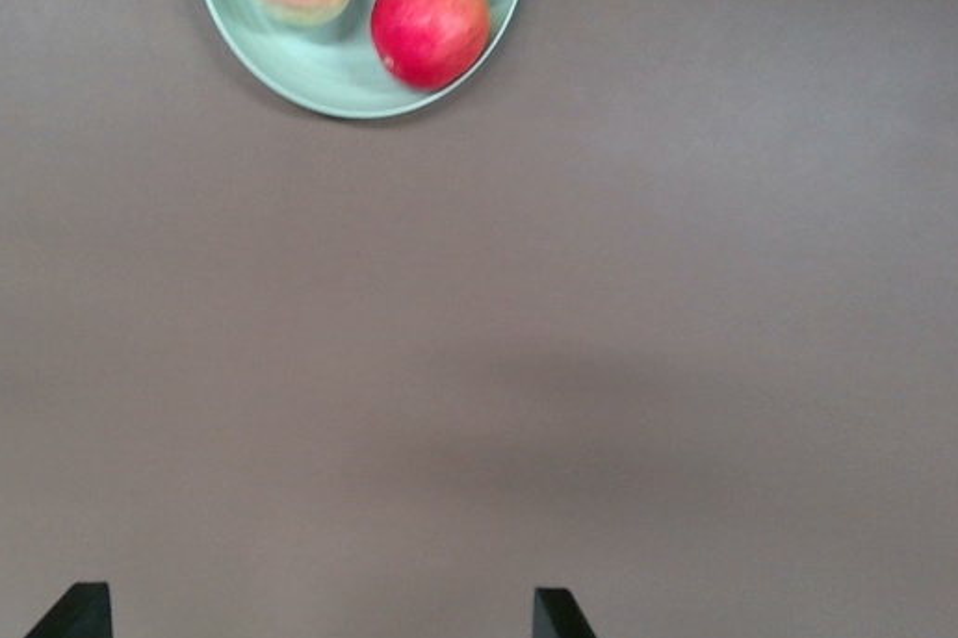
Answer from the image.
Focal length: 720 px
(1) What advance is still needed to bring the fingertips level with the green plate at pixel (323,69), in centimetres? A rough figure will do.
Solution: 38 cm
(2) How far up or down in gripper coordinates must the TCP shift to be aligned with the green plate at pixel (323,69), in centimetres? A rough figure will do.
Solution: Up: 21 cm
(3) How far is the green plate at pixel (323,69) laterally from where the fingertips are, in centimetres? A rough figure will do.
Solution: Left: 2 cm
